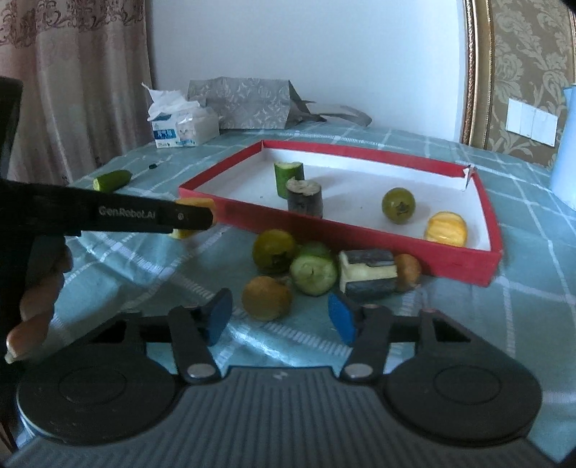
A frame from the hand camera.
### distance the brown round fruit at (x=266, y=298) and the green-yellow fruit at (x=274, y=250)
42 millimeters.

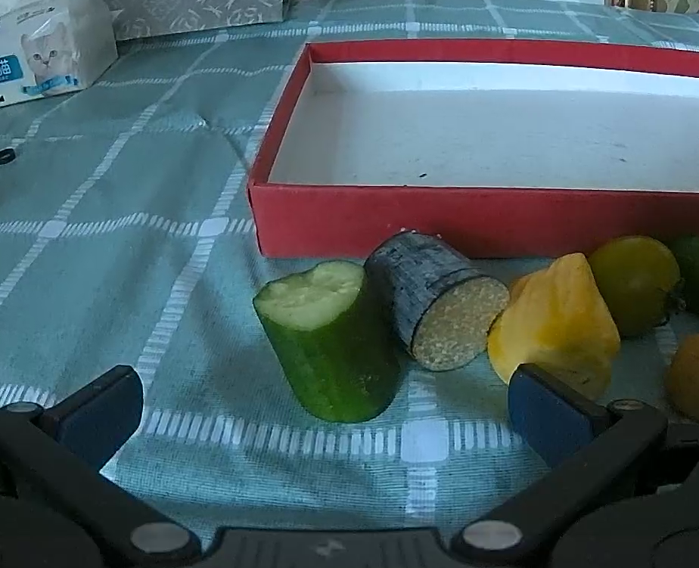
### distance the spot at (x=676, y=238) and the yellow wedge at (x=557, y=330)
79 millimeters.

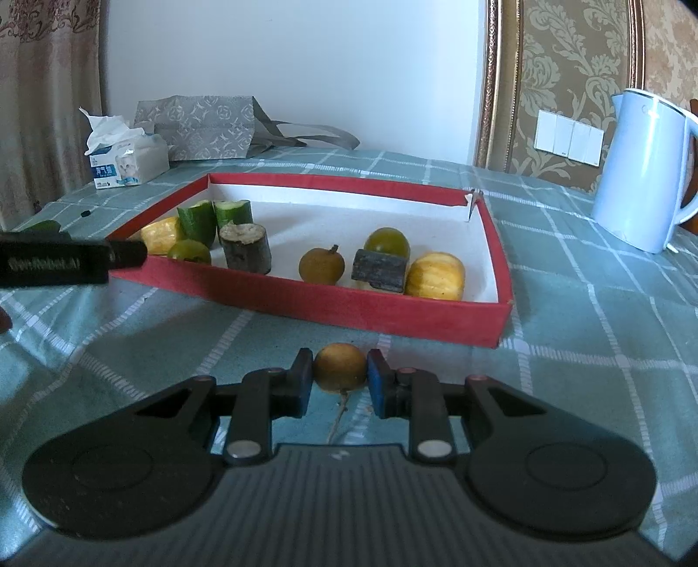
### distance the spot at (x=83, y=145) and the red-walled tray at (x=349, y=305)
1234 millimeters.

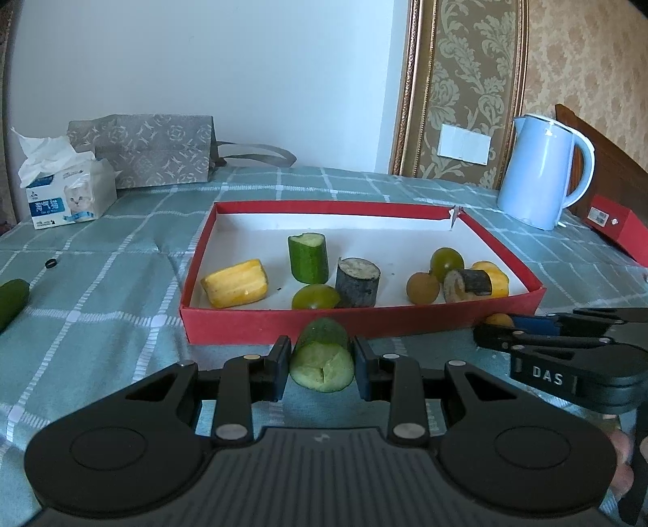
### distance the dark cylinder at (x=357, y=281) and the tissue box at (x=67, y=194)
405 millimeters.

